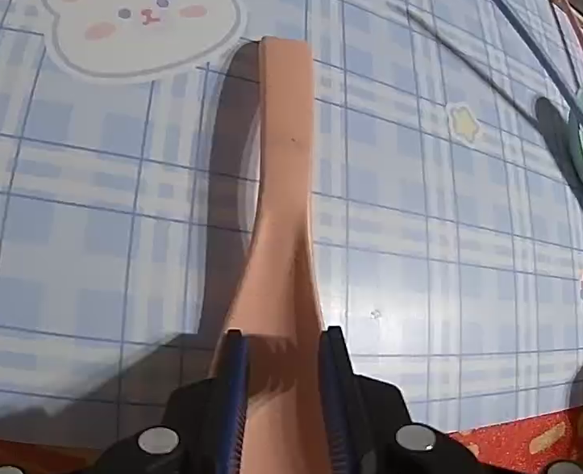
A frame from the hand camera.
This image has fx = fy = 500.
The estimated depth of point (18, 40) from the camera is 12.3 centimeters.
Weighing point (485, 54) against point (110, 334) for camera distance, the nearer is point (110, 334).
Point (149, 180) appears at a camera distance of 13.5 centimeters.
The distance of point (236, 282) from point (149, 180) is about 3.8 centimeters.
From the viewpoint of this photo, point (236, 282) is 14.0 centimeters away.
